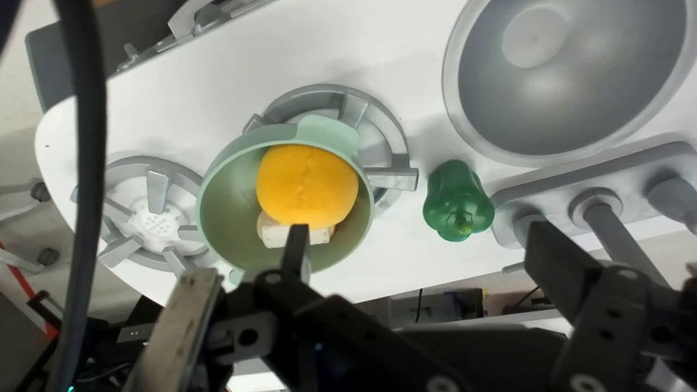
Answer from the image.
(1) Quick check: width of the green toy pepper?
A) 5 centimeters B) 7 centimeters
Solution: A
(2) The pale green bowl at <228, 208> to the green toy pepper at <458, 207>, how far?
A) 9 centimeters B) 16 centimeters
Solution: B
